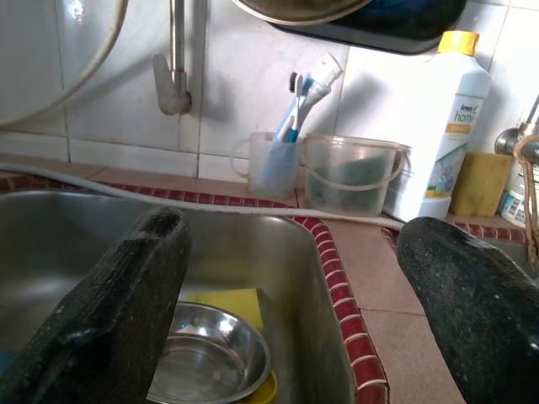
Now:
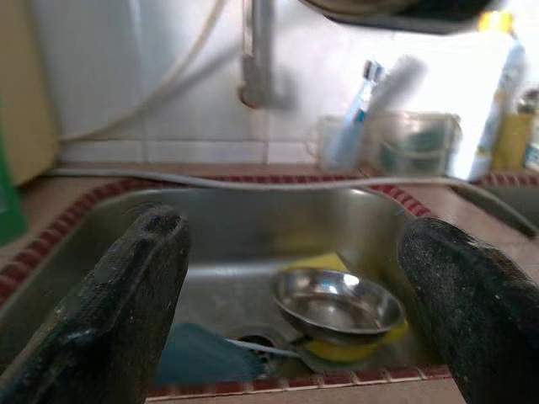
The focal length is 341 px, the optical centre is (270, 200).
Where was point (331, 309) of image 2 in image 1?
[202, 357]
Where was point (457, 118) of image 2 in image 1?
[406, 150]
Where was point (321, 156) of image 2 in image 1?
[250, 177]
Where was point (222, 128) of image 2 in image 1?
[150, 134]
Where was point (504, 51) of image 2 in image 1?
[459, 75]
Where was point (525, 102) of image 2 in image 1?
[505, 141]
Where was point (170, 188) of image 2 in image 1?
[70, 192]
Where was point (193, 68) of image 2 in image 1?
[119, 63]
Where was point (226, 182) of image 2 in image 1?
[131, 192]
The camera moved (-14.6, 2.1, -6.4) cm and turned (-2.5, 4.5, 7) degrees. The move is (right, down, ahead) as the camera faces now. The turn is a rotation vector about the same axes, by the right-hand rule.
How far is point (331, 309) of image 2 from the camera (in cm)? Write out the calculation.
Same point in image 1: (202, 357)
Lens distortion: small
Without the rotation = (202, 357) rotated by (2.5, -4.5, -7) degrees = (194, 350)
Disparity in x = 194 - 331 = -137 px
Pixels from centre = 194 - 270 = -76 px
Depth = (focal length × move right - pixels from centre × move ahead) / disparity = (341 × (-14.6) - (-76) × (-6.4)) / (-137) = (-4978.6 - 486.4) / (-137) = -5465 / (-137) = 39.9 cm
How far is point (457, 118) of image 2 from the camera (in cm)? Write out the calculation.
Same point in image 1: (406, 150)
Lens distortion: small
Without the rotation = (406, 150) rotated by (2.5, -4.5, -7) degrees = (369, 122)
Disparity in x = 369 - 457 = -88 px
Pixels from centre = 369 - 270 = 99 px
Depth = (focal length × move right - pixels from centre × move ahead) / disparity = (341 × (-14.6) - 99 × (-6.4)) / (-88) = (-4978.6 - (-633.6)) / (-88) = -4345 / (-88) = 49.4 cm
